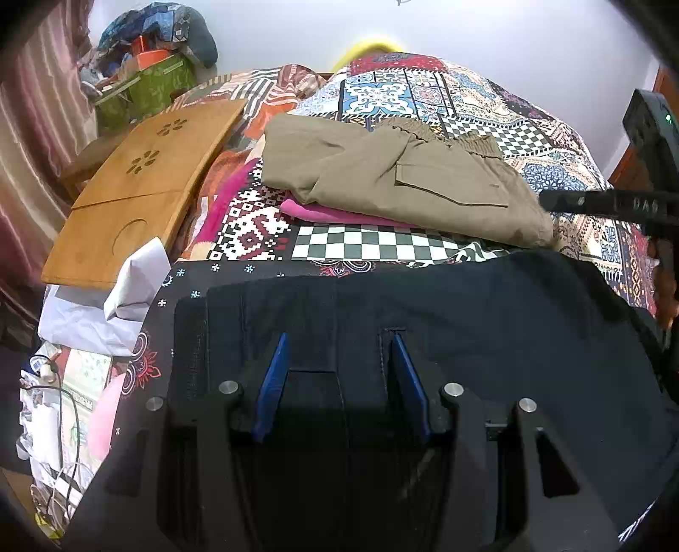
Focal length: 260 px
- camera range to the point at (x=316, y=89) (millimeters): 652
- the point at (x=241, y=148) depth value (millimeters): 510
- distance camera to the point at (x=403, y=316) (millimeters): 121
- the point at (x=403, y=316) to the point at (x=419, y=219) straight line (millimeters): 118
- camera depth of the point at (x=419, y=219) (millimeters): 211
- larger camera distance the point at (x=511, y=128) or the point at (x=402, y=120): point at (x=511, y=128)
